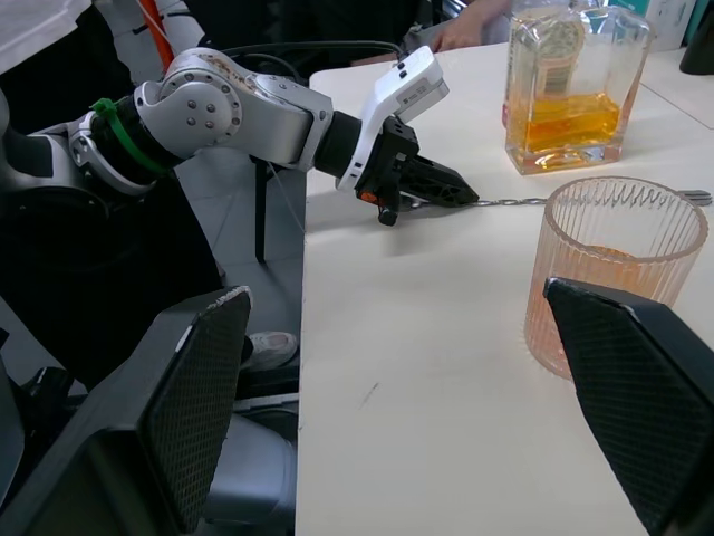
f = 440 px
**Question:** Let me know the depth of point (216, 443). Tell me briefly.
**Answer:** About 7.8 centimeters from the camera.

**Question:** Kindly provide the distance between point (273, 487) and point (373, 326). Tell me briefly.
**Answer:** About 24.9 centimeters.

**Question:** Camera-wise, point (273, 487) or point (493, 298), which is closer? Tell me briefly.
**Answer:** Closer: point (493, 298)

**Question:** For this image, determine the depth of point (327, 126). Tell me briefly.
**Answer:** 31.6 centimeters or so.

